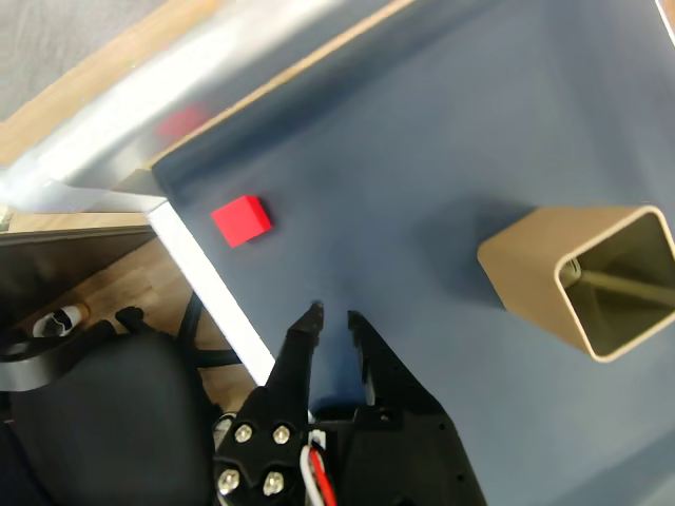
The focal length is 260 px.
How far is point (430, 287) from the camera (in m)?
0.21
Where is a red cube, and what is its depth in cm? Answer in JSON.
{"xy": [240, 220], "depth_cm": 19.1}
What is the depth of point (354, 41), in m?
0.19
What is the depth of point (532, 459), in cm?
23.8
